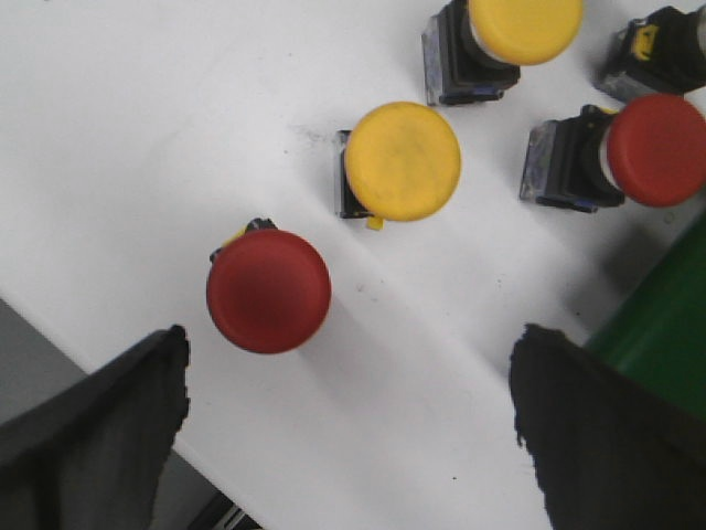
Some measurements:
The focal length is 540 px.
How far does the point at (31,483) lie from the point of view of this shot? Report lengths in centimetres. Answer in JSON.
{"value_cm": 6.2}

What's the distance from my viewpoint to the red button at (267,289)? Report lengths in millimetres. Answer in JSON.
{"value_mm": 166}

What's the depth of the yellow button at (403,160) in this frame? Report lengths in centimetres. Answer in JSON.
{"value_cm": 17.2}

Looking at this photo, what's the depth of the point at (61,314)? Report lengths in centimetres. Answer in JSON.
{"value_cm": 22.9}

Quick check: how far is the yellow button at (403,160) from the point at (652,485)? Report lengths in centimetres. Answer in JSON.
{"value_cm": 11.9}

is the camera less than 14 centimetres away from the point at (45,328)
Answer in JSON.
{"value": false}

